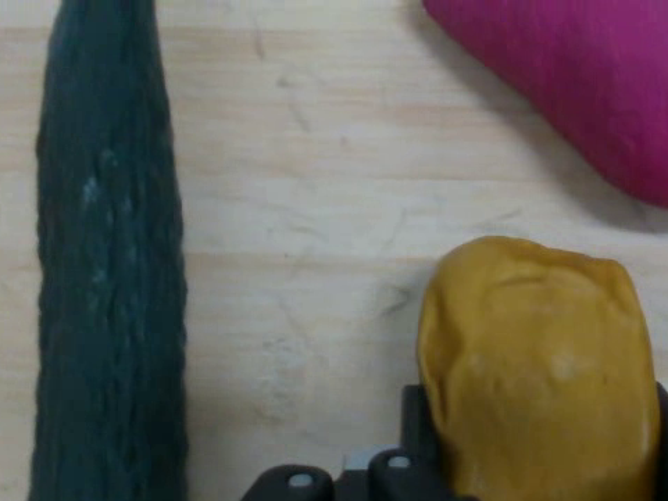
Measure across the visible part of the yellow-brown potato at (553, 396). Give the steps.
Physical size: about 4.5 cm
Edges: (429, 396), (656, 396)
Apparent size = 656 - 429 = 227 px
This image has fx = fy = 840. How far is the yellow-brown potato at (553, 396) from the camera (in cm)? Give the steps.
Distance from the camera = focal length * physical size / apparent size = 840 * 4.5 / 227 = 16.7 cm
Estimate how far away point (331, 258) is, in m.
0.213
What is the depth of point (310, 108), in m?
0.220
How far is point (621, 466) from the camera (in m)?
0.161
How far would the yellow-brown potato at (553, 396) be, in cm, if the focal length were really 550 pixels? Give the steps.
Distance from the camera = focal length * physical size / apparent size = 550 * 4.5 / 227 = 10.9 cm
